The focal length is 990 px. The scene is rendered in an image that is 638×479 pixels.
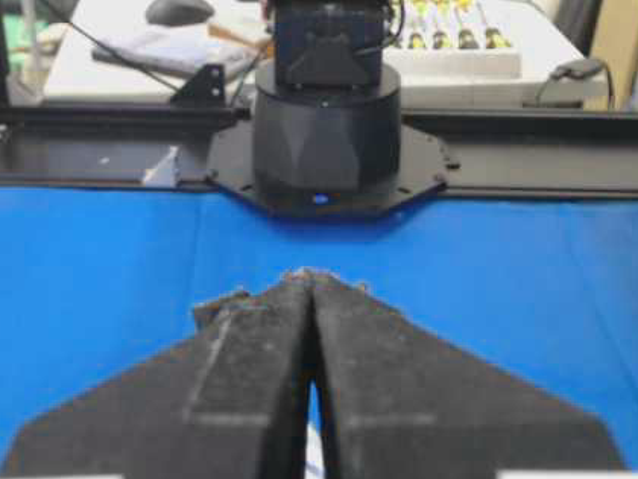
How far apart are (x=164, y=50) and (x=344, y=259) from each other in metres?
0.523

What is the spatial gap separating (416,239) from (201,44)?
0.523m

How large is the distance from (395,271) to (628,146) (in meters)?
0.310

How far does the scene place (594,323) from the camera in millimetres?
642

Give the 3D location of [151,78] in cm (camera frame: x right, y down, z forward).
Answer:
(-18.3, -17.5, 107.6)

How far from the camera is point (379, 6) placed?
72.9 centimetres

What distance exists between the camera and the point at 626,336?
0.631 metres

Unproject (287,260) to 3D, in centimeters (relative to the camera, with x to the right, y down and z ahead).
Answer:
(-2.2, 1.5, 69.8)

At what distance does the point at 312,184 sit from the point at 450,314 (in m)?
0.177

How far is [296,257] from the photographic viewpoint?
0.703 m

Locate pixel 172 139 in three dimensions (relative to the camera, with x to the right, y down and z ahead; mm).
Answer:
(-131, -90, 884)

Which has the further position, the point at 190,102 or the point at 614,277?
the point at 190,102

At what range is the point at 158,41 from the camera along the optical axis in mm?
1160

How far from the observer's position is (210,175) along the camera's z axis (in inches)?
31.18

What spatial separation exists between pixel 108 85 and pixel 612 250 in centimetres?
57.9

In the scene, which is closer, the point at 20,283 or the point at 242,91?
the point at 20,283

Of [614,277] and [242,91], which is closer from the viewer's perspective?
[614,277]

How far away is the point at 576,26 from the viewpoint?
285.7 centimetres

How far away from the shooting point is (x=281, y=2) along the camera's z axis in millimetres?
729

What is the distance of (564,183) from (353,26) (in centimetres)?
22.6

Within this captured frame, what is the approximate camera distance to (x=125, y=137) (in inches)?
34.89
